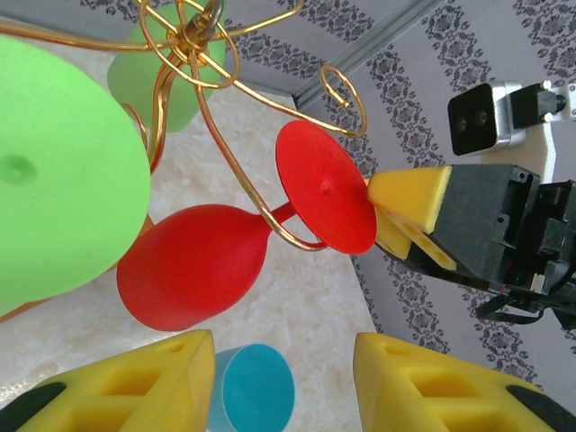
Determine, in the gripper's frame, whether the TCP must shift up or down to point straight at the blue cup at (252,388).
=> down
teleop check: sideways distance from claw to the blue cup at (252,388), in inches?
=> left 1.2 inches
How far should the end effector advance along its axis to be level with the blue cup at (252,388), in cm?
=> 17.1 centimetres
